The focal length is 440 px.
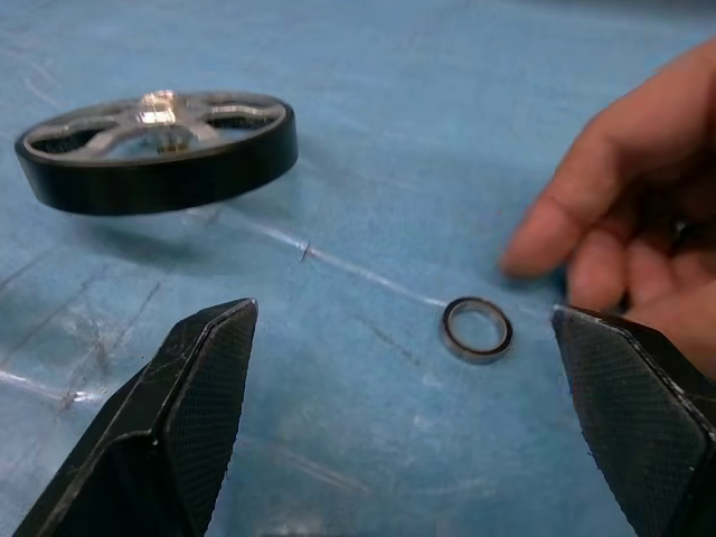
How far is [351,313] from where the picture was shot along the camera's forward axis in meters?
0.131

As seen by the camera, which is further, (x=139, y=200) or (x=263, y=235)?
(x=263, y=235)

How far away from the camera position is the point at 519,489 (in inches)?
3.97

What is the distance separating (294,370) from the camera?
0.119 metres

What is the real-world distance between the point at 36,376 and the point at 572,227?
15.1 cm

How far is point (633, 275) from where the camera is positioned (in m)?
0.129

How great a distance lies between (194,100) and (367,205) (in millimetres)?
71

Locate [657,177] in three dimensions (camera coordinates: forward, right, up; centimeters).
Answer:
(12.0, 8.4, 2.6)

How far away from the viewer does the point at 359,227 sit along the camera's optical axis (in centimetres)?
15.5

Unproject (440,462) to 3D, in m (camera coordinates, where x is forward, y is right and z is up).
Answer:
(0.105, 0.021, -0.046)

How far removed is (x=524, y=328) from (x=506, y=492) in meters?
0.047

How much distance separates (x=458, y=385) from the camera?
117 mm

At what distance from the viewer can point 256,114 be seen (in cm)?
15.4

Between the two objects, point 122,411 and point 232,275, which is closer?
point 122,411

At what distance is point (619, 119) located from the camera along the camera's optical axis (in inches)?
4.43

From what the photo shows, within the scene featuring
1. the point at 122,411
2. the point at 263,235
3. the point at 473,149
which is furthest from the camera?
the point at 473,149

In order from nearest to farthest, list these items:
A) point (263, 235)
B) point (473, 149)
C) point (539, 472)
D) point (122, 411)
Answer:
point (122, 411), point (539, 472), point (263, 235), point (473, 149)

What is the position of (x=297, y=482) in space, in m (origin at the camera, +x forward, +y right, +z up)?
(0.101, -0.013, -0.049)

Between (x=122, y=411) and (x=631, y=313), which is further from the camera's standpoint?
(x=631, y=313)

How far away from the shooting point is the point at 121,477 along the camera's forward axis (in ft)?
0.188

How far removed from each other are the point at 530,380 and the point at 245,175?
0.322 feet
